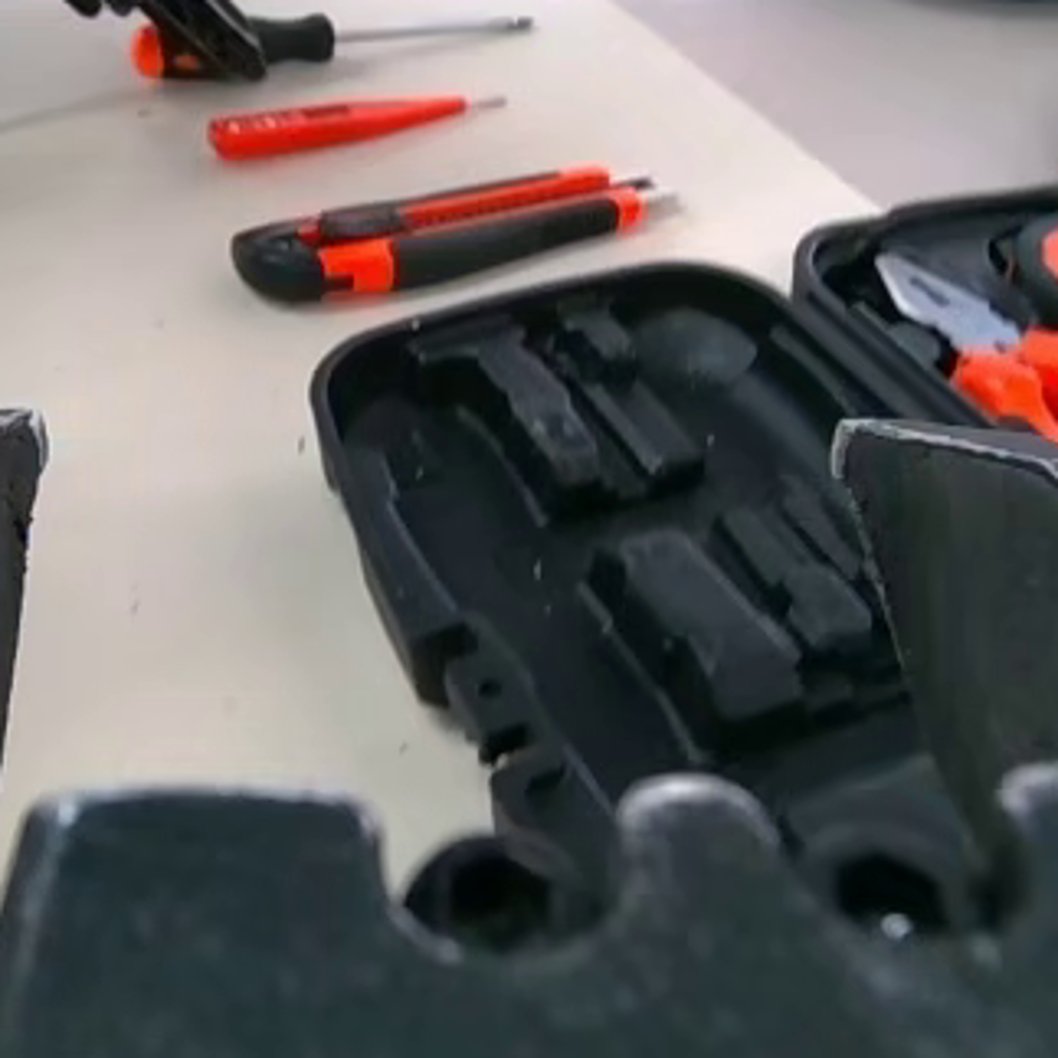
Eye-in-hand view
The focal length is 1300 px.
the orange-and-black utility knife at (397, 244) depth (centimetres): 39.8
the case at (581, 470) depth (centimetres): 29.9
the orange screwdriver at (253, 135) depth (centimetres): 46.1
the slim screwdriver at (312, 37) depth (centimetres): 51.5
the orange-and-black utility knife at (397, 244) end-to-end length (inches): 5.8
